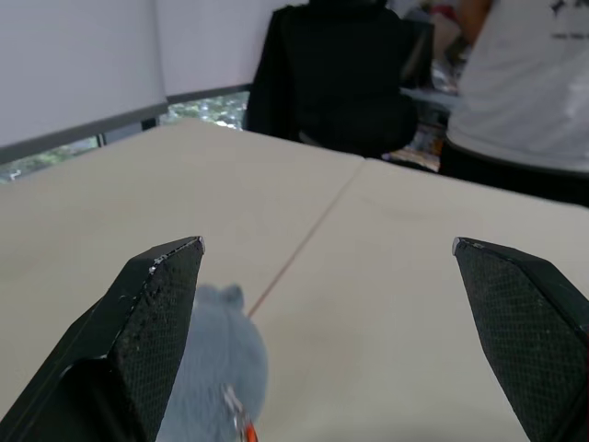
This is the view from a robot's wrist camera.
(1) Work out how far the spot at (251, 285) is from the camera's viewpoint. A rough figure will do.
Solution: 33 cm
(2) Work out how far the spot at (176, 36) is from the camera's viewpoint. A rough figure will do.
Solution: 80 cm
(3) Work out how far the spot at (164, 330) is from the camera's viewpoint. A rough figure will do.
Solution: 7 cm
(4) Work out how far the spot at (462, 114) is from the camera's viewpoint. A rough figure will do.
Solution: 88 cm
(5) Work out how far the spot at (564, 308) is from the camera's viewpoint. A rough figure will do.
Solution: 6 cm
